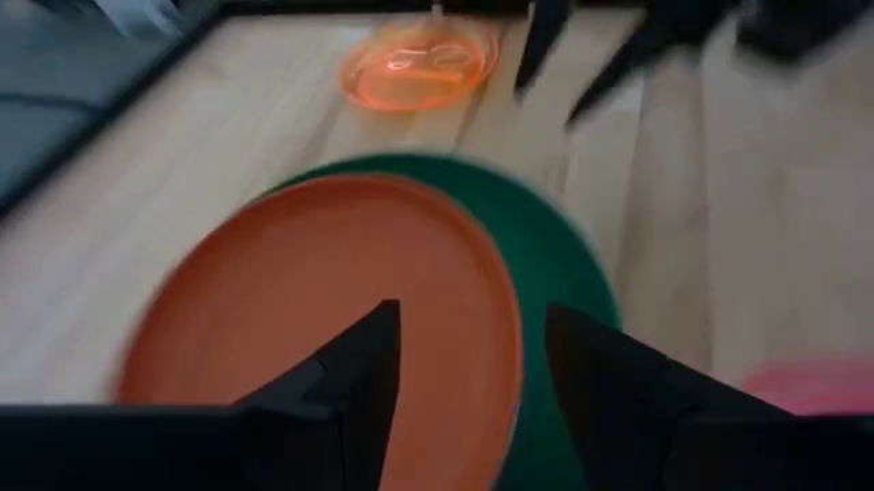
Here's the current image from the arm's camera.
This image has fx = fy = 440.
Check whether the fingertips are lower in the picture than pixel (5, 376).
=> No.
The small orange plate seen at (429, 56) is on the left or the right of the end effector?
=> Left, that's it.
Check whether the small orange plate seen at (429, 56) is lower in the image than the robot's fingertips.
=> No.
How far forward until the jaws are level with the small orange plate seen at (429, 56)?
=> Around 14.8 inches to go.
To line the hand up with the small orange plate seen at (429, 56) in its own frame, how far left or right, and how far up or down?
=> The gripper should go 0.9 inches to the left and 3.4 inches up.
